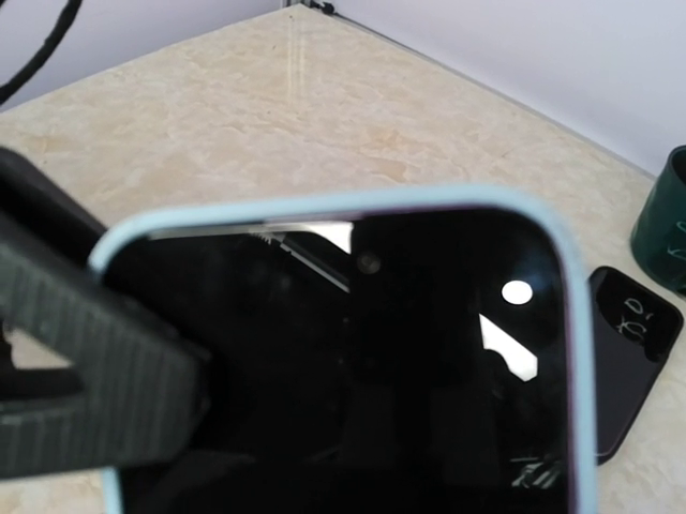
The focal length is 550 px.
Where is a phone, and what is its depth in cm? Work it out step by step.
Pixel: (413, 345)
Opposite edges: (342, 195), (342, 493)
Apparent size = 493 − 195 = 298 px
Real size ≈ 4.2 cm
Depth = focal length × real size / apparent size = 550 × 4.2 / 298 = 7.8 cm
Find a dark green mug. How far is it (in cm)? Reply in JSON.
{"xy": [658, 238], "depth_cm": 37.0}
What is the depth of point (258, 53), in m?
0.603
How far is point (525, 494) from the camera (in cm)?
6.9
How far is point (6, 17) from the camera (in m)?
0.485
